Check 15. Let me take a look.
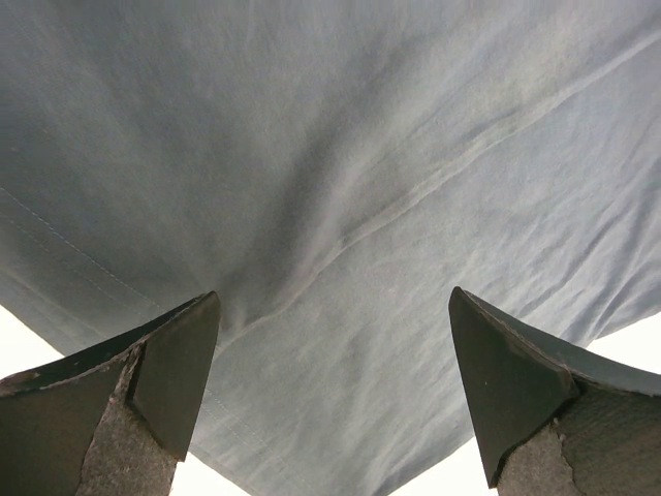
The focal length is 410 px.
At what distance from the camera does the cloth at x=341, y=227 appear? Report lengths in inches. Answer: 7.1in
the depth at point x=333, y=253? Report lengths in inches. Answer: 7.2in
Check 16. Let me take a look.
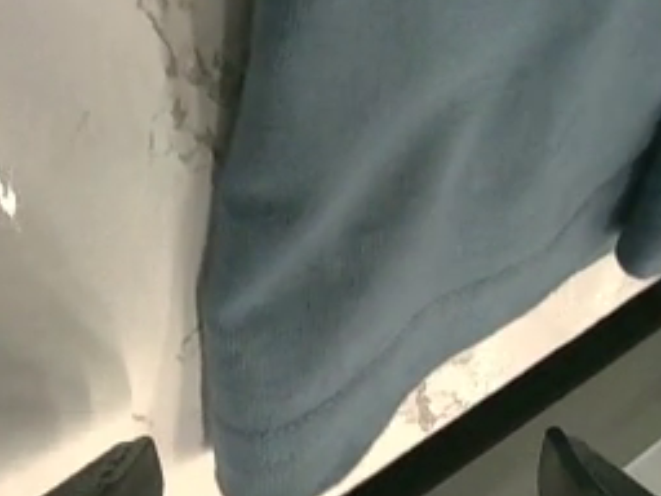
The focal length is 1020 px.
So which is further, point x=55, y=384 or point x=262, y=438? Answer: Point x=262, y=438
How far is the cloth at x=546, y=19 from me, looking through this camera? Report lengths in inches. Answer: 6.0in
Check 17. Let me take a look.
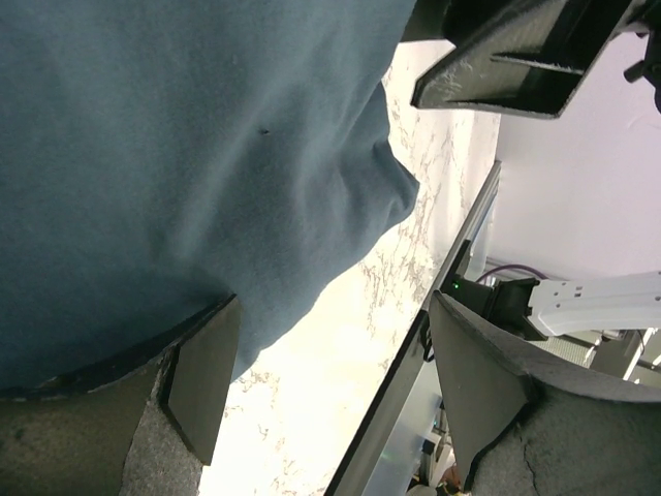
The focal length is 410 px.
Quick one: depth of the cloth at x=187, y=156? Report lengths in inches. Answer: 4.1in
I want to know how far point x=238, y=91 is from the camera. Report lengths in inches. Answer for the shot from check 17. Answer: 4.2in
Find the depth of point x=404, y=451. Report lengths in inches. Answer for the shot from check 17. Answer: 29.2in
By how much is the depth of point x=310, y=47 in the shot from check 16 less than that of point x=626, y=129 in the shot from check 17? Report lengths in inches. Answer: 19.8in
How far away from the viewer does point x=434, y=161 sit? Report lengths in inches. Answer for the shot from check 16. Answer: 6.1in
